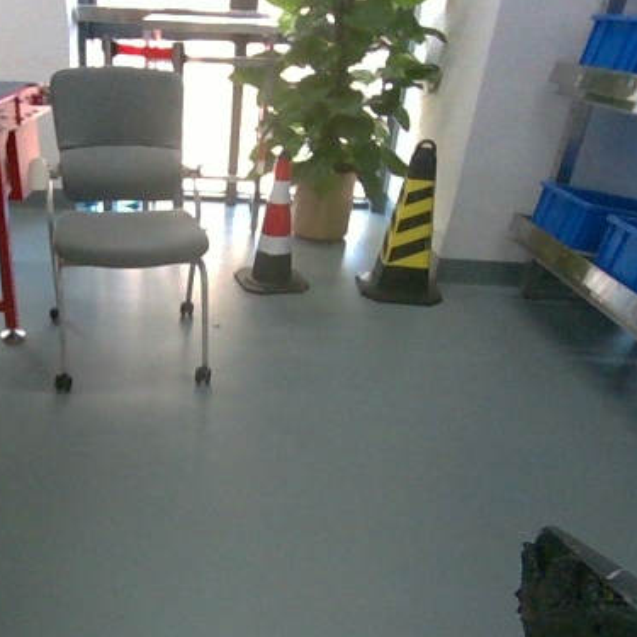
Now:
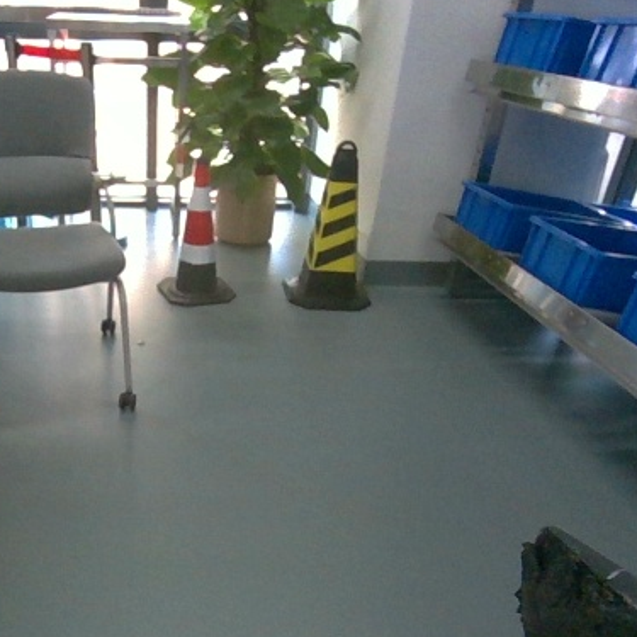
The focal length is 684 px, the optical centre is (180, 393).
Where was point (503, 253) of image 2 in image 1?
[579, 253]
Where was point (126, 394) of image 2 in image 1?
[202, 369]
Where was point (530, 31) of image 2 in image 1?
[618, 33]
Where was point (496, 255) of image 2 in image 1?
[572, 254]
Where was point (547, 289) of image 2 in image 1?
[621, 287]
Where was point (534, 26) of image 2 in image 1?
[621, 28]
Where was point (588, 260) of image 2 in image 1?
out of view
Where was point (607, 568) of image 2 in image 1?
on the gripper
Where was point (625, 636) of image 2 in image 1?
on the gripper
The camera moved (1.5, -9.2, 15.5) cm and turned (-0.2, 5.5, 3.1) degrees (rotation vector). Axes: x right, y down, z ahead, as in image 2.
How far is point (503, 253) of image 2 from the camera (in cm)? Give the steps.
Same point in image 1: (579, 253)
Lens distortion: small
With the camera's turn undone = (579, 253) rotated by (0.2, -5.5, -3.1) degrees = (488, 239)
Parallax in x = 488 - 503 = -15 px
Pixels from centre = 488 - 180 = 308 px
Depth = (focal length × move right - pixels from centre × move ahead) / parallax = (684 × 1.5 - 308 × 15.5) / (-15) = (1026 - 4774) / (-15) = -3748 / (-15) = 249.9 cm
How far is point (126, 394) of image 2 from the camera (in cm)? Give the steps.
Same point in image 1: (202, 369)
Lens distortion: small
With the camera's turn undone = (202, 369) rotated by (0.2, -5.5, -3.1) degrees = (135, 367)
Parallax in y = 367 - 394 = -27 px
Pixels from centre = 367 - 393 = -26 px
Depth = (focal length × move down - pixels from centre × move ahead) / parallax = (684 × (-9.2) - (-26) × 15.5) / (-27) = (-6292.8 - (-403)) / (-27) = -5889.8 / (-27) = 218.1 cm
